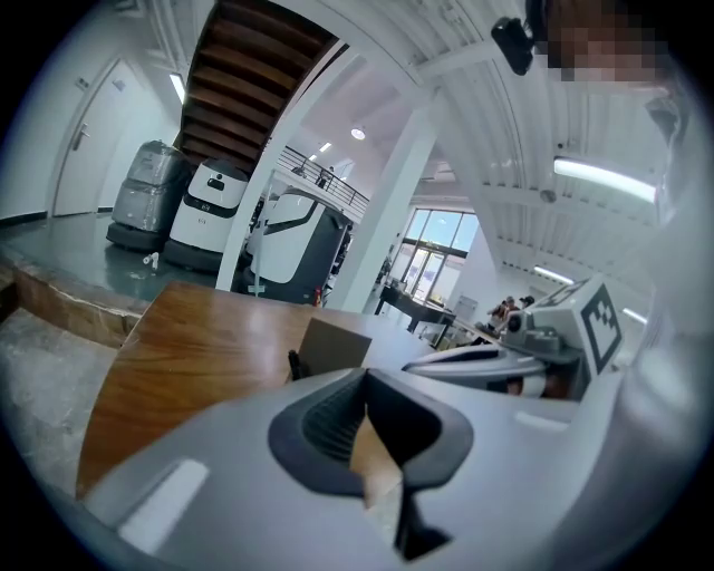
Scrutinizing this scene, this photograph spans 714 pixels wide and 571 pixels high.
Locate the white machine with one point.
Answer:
[212, 219]

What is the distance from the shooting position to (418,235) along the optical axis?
23.524 feet

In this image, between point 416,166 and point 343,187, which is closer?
point 416,166

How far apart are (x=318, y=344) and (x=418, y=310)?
52.30 inches

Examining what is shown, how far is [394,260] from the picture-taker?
311.42 inches

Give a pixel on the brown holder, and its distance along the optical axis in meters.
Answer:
(334, 347), 0.198 meters

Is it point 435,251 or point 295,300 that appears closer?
point 295,300

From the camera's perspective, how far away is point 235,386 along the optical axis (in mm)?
201

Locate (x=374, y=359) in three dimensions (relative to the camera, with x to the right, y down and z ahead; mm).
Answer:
(43, 215, 464)

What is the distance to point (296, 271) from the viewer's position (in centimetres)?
134.3

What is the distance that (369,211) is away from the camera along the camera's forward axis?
125.3 cm

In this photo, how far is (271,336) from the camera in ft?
1.195

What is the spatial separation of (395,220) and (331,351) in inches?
48.17

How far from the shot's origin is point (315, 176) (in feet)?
18.994

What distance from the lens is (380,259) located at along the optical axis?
1.272m

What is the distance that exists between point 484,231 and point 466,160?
5.891 feet

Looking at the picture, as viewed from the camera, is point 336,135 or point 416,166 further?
point 336,135

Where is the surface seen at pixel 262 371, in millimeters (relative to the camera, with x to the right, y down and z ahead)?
(-171, 153, 256)

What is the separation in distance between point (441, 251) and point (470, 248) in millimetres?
1186
